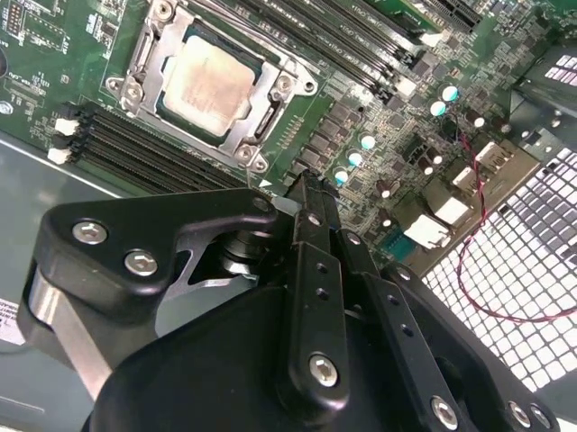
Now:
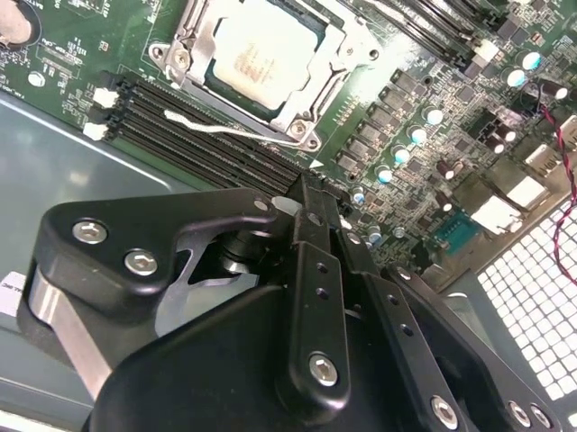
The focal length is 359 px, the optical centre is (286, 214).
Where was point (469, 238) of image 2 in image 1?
[409, 250]
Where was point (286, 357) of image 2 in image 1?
on the gripper
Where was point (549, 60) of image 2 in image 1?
[469, 92]
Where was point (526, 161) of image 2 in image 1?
[454, 182]
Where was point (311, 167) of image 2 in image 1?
[260, 186]
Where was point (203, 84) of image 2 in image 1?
[155, 113]
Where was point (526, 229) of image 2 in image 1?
[453, 245]
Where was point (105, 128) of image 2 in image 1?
[67, 152]
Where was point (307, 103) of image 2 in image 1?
[251, 130]
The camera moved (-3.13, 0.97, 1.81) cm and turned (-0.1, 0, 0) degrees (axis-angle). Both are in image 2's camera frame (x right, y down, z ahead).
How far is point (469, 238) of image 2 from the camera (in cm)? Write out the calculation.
Same point in image 1: (409, 250)
Lens distortion: small
With the camera's turn undone = (409, 250) rotated by (0.1, 0, 0) degrees = (409, 249)
Parallax in x = 409 − 469 = -60 px
Pixels from centre = 409 − 286 = 123 px
Depth = (focal length × move right − pixels from centre × move ahead) / parallax = (359 × (-3.13) − 123 × 1.81) / (-60) = (-1123.67 − 222.63) / (-60) = -1346.3 / (-60) = 22.4 cm
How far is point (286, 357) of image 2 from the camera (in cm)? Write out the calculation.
Same point in image 1: it moves with the camera, so can't triangulate
Depth ≈ 6.3 cm
